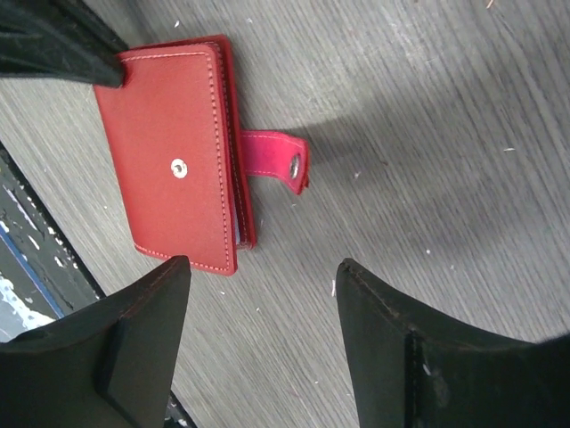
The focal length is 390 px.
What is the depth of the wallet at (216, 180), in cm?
16.7
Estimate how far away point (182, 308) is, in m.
0.14
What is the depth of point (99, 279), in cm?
28.1
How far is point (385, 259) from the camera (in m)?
0.17
